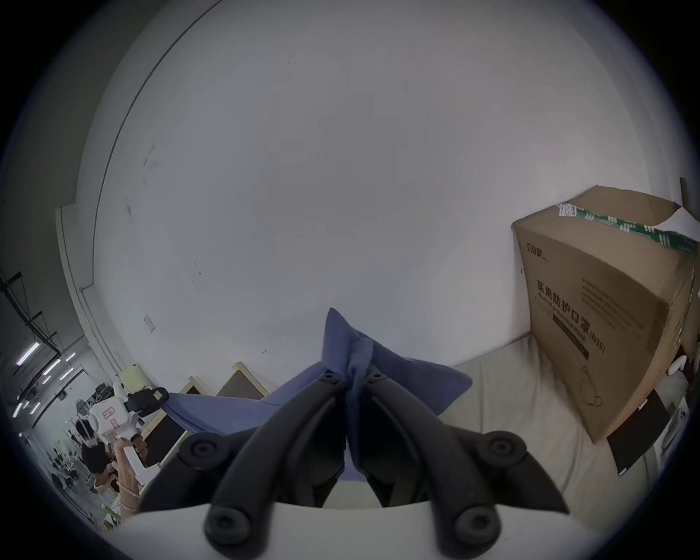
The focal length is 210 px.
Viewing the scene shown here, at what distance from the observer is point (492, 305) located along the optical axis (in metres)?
0.712

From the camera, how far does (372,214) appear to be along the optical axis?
68.1 cm

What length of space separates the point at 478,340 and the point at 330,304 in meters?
0.670

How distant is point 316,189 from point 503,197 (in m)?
0.670

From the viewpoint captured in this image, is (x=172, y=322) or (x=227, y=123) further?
(x=172, y=322)

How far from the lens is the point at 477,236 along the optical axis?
63.3 centimetres

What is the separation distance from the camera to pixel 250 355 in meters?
1.073

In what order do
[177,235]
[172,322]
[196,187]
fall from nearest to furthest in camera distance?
[196,187], [177,235], [172,322]

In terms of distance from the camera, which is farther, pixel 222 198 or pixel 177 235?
pixel 177 235

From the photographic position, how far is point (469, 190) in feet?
1.913

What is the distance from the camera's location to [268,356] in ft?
3.415

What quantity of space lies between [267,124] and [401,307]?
0.896 meters

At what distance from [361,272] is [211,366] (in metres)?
1.363

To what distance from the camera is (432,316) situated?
77.6cm

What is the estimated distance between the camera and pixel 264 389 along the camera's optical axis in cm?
110.6

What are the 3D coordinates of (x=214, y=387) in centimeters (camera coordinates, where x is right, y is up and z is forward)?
(-113.9, -90.0, 135.6)

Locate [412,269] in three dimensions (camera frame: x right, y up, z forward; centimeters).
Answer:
(22.6, 4.0, 72.6)

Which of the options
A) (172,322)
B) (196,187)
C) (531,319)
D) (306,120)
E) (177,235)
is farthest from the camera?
(172,322)

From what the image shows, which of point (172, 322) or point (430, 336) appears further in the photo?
point (172, 322)

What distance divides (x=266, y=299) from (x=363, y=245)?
1.658 feet

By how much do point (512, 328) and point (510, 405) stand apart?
37.1cm

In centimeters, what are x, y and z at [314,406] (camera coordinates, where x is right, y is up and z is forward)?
(-1.4, -4.8, 6.9)

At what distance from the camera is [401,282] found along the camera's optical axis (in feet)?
2.464
